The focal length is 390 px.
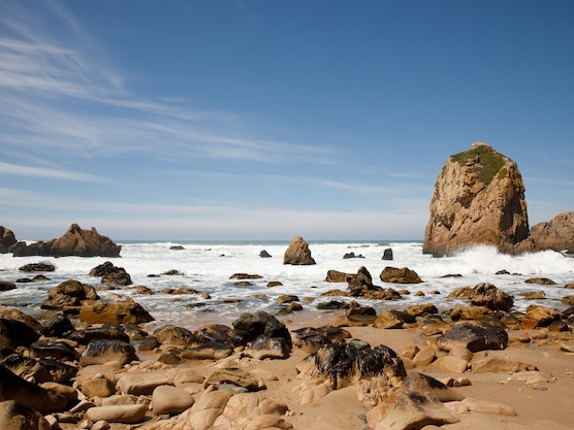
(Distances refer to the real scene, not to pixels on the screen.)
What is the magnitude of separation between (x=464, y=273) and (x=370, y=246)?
156 feet

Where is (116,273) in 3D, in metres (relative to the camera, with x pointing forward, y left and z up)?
(23.40, 10.17, -3.52)

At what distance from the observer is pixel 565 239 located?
51.2 m

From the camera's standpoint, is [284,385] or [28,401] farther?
[284,385]

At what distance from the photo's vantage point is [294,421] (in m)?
4.69

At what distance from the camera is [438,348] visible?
351 inches

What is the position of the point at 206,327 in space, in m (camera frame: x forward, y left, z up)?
(10.65, 2.18, -3.08)

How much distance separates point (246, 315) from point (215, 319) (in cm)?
267

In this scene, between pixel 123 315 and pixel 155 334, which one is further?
pixel 123 315

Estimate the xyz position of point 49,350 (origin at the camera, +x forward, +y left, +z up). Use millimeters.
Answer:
(8130, 4905, -2796)

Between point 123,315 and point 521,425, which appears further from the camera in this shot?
point 123,315

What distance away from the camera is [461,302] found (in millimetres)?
15980

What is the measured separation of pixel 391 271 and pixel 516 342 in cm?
1349

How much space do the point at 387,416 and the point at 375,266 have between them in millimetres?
27080

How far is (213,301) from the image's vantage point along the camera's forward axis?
1650 centimetres

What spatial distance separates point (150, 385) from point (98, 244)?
42809 mm

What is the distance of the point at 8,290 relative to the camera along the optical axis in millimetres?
19752

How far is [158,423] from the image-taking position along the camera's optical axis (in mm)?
4840

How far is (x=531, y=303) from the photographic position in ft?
50.8

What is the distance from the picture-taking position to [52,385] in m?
5.63

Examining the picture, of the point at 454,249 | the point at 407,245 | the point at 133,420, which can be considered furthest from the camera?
the point at 407,245

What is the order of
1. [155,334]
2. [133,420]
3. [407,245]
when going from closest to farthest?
[133,420]
[155,334]
[407,245]

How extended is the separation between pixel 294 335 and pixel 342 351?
3.67 meters
